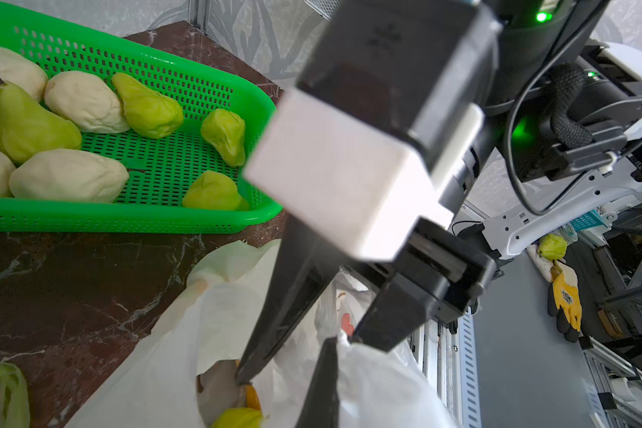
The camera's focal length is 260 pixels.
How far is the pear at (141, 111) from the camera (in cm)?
35.7
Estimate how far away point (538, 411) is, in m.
0.486
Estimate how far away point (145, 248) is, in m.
0.326
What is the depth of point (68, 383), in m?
0.239
